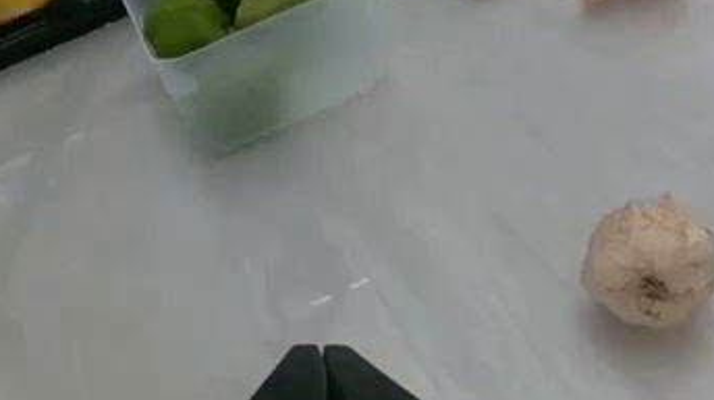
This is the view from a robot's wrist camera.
gripper opening for the garlic bulb at <654, 251>	40 mm
